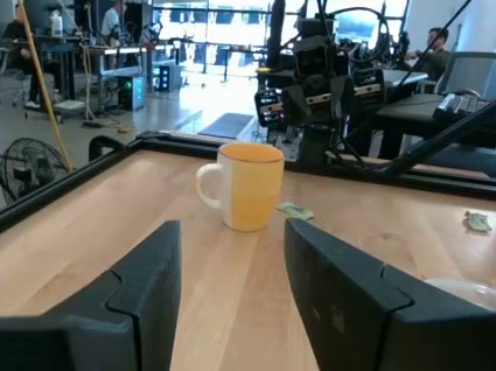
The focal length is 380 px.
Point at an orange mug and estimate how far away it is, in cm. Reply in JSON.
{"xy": [248, 167], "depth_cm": 46.1}
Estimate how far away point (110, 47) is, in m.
4.494
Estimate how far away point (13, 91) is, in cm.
595.6
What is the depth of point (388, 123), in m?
1.048
